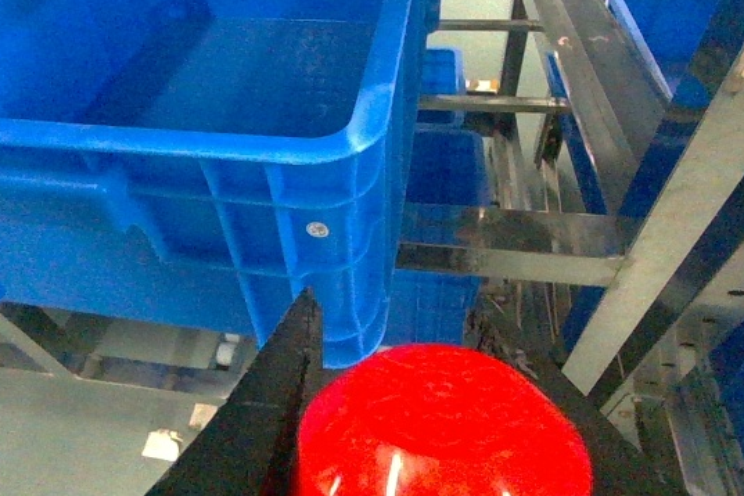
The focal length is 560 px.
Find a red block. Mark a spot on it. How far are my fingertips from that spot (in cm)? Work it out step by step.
Where the fingertips would meet: at (391, 308), depth ≈ 10.1 cm
Red block: at (438, 426), depth ≈ 6.2 cm
Ahead = object depth - fingertip depth = 6.2 - 10.1 = -3.9 cm
Right of the fingertips ≈ 0.2 cm
Down from the fingertips ≈ 0.4 cm
Distance = √(ahead² + right² + down²) = √((-3.9)² + 0.2² + 0.4²) = 3.9 cm
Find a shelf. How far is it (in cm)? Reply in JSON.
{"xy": [667, 197], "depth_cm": 33.1}
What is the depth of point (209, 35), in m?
0.630
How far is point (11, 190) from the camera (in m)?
0.235
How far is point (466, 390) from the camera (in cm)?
6.7
